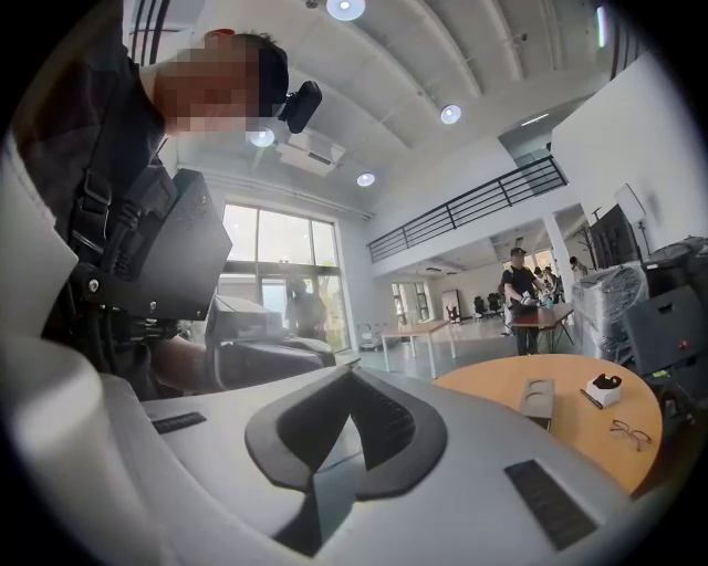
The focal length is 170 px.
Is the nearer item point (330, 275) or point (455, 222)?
point (455, 222)

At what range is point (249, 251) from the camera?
4541mm

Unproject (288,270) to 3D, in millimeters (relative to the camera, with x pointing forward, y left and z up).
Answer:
(5200, 2153, 281)

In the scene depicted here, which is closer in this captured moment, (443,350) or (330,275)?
(443,350)

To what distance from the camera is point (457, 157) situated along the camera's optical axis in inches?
175.02

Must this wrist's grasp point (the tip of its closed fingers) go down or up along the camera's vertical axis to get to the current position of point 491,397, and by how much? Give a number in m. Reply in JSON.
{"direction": "down", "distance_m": 0.504}

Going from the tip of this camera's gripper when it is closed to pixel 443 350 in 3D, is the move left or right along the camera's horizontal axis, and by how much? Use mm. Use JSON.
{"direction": "right", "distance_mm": 2450}

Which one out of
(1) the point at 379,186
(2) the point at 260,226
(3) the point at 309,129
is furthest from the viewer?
(1) the point at 379,186

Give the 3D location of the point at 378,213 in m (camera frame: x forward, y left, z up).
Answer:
(7.103, -1.091, 2.903)

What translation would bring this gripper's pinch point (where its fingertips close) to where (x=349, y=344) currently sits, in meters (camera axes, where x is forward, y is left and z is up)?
(5.918, 0.196, -2.416)

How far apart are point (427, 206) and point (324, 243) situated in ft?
13.53

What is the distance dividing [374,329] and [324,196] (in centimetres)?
553.3

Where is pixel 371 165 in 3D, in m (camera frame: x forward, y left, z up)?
(6.053, -0.687, 4.673)

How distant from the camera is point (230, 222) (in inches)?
168.91

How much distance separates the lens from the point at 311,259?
5.92 m

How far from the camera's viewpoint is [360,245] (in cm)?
717.7

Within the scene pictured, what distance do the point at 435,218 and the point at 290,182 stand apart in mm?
5157

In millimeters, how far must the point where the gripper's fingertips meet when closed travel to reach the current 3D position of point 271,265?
5446

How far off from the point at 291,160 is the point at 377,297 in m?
6.03

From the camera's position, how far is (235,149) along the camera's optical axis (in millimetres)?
3768

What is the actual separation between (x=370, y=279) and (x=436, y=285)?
192.67 inches

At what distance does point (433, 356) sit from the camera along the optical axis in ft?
8.39

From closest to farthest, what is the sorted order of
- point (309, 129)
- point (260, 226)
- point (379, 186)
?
point (309, 129) < point (260, 226) < point (379, 186)

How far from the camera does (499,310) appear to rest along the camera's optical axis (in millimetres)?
6965

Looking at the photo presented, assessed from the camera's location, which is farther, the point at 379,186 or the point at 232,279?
the point at 379,186

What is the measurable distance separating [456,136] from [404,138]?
1916 mm

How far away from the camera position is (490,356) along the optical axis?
2.76 meters
